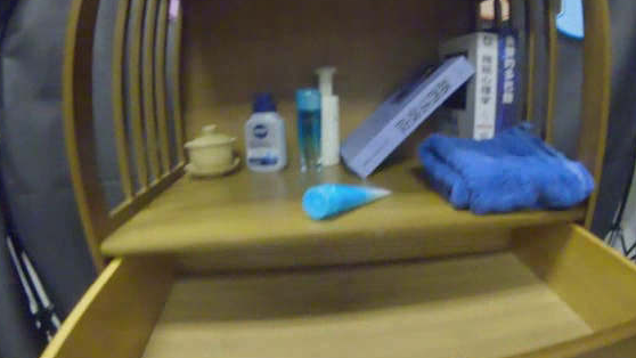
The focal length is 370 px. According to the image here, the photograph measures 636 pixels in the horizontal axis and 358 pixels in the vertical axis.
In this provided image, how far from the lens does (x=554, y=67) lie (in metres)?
0.410

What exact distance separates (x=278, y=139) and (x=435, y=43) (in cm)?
35.5

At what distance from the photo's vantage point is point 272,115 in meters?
0.571

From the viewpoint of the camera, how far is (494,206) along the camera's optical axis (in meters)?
0.347

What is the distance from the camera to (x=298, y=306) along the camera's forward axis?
40.6cm

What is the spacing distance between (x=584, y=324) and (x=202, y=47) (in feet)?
2.439

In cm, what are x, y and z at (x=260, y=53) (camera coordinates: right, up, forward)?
(-10.9, 25.6, 62.5)

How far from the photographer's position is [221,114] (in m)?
0.646

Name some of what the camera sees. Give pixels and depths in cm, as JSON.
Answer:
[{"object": "countertop", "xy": [247, 226], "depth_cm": 36.0}, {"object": "pulled-out drawer", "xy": [360, 324], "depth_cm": 36.4}, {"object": "folded blue towel", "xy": [505, 170], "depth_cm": 34.8}, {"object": "blue tube", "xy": [341, 201], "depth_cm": 37.1}]

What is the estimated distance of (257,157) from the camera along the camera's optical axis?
1.925ft

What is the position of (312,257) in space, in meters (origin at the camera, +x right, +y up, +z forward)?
(-0.008, -0.117, 0.485)

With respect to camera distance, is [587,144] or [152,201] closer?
[587,144]

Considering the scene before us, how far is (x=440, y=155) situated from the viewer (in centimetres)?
44.0

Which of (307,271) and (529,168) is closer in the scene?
(529,168)

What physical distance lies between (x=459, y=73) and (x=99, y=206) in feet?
1.622

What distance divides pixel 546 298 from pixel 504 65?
384mm

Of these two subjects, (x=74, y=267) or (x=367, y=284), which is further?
(x=74, y=267)

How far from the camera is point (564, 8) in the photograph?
25.90 inches
